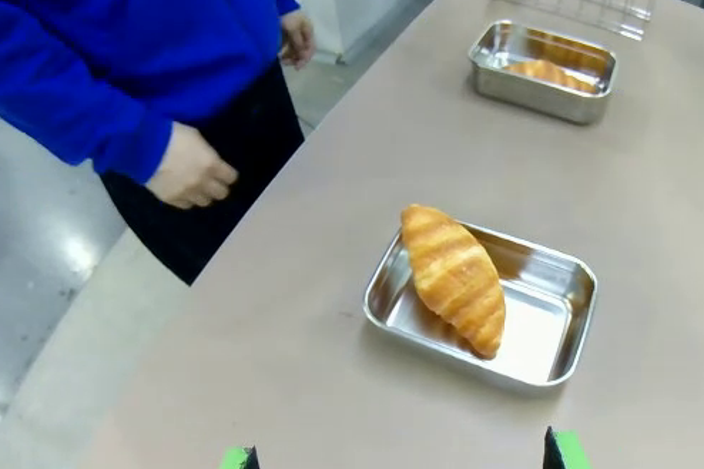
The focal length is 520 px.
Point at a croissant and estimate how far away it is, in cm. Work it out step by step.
Pixel: (455, 274)
Edges: (402, 223), (504, 325)
Size in pixels = √((504 - 402)² + (325 - 223)²) = 144 px
Actual size ≈ 12.5 cm
Depth = focal length · actual size / size in pixels = 520 · 12.5 / 144 = 45.1 cm
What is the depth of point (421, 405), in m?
0.440
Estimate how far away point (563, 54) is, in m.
0.631
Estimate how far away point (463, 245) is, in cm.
42.9
